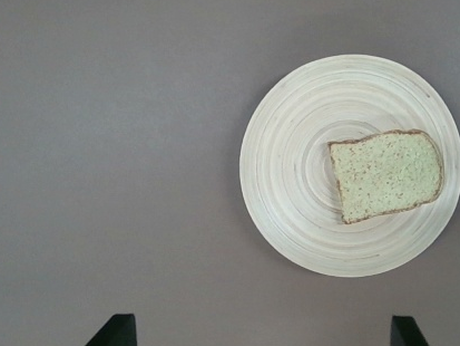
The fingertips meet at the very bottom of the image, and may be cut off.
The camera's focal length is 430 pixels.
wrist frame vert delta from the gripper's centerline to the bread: 3 cm up.
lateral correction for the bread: Right.
